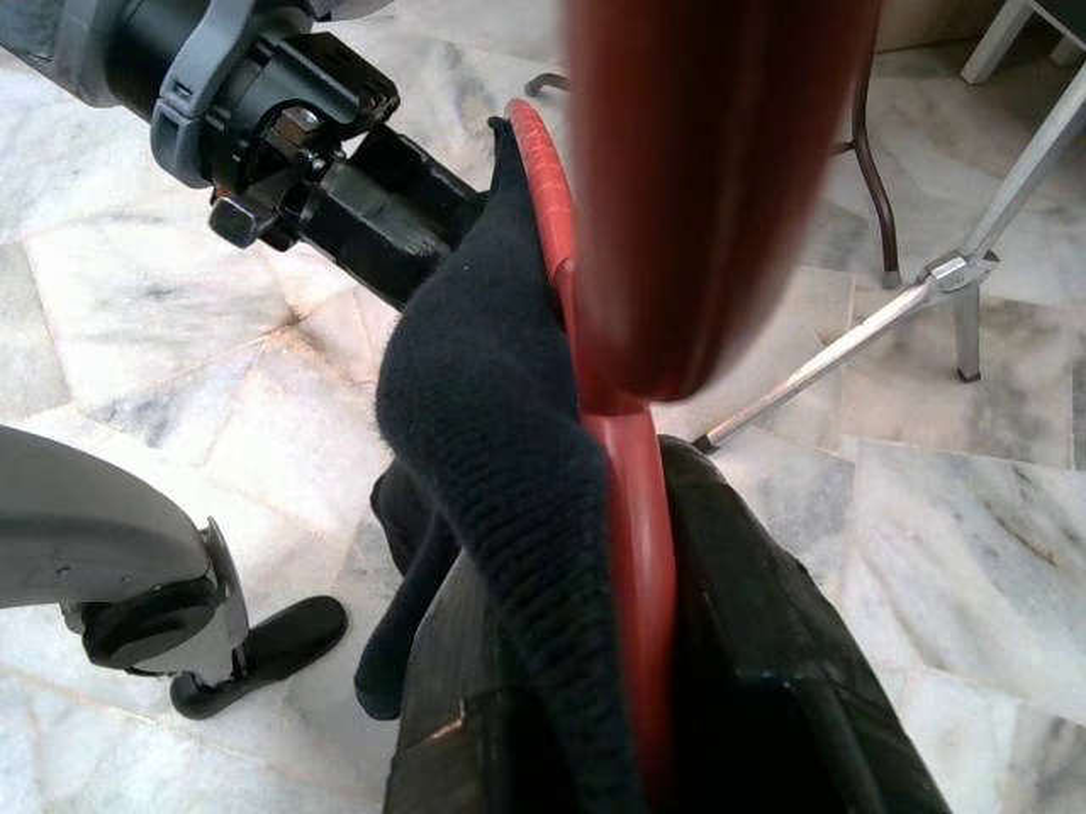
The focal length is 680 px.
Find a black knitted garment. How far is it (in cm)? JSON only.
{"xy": [477, 394], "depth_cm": 7.1}
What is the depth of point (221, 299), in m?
1.04
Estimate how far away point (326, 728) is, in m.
0.74
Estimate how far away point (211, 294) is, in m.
1.04
